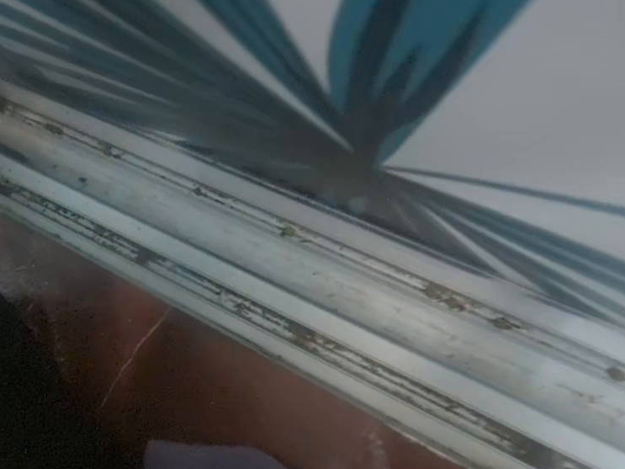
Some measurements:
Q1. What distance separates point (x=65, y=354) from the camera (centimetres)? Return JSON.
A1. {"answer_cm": 24.0}

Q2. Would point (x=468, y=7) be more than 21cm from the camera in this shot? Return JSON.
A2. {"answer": false}

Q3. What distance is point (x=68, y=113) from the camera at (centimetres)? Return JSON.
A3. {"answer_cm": 29.0}

